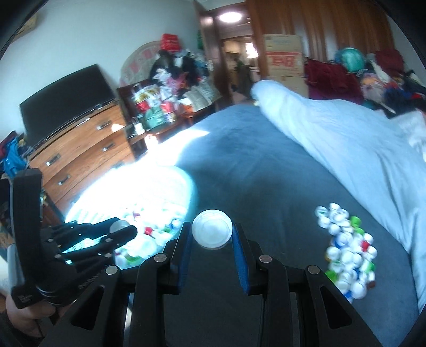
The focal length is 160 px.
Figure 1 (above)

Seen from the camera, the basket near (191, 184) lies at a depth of 326mm.
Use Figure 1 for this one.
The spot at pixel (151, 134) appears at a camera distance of 1199mm.
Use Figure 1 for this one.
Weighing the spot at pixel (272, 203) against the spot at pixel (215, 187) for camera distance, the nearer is the spot at pixel (272, 203).
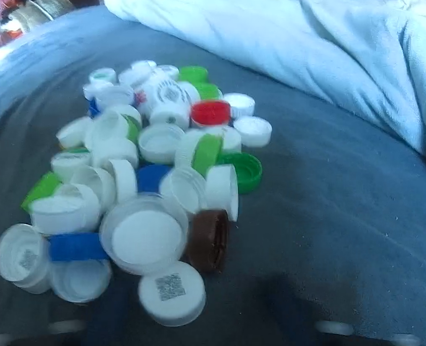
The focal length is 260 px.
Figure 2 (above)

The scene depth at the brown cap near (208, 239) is 102mm.
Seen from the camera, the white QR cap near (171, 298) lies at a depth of 88mm.
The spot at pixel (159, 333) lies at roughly 89mm from the camera.
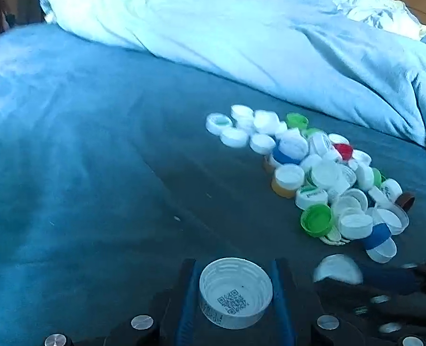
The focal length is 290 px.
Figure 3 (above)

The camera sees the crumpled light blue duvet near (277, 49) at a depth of 505mm.
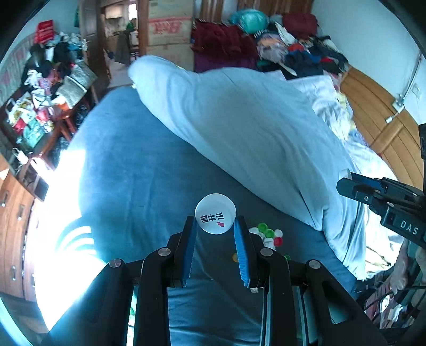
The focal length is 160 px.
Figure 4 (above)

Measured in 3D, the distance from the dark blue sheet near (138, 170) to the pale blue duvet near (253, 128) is 481mm.
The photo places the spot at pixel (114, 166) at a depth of 530mm.
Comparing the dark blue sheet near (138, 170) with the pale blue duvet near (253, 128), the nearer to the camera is the dark blue sheet.
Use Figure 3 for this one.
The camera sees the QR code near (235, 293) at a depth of 97mm.
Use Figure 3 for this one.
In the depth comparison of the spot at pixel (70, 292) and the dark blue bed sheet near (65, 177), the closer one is the spot at pixel (70, 292).
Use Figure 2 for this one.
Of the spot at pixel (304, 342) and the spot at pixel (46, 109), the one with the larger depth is the spot at pixel (46, 109).
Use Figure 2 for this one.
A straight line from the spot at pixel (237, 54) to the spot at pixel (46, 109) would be 217mm long.
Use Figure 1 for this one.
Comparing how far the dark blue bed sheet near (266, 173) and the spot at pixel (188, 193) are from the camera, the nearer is the spot at pixel (188, 193).
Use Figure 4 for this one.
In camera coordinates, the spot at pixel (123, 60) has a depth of 2256mm.
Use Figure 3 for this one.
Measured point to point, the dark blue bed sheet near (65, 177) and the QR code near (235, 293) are 230mm apart.
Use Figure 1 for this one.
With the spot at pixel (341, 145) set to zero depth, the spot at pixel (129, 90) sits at 659mm.
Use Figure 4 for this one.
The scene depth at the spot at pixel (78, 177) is 476mm.
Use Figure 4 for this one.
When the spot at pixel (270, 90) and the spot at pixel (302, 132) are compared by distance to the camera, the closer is the spot at pixel (302, 132).
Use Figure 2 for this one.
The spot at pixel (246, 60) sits 266mm from the camera.
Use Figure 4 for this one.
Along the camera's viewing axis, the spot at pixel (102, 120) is 664mm out.
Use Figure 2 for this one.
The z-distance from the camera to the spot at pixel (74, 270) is 96mm.
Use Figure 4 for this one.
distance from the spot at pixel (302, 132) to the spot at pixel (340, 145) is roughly 209mm
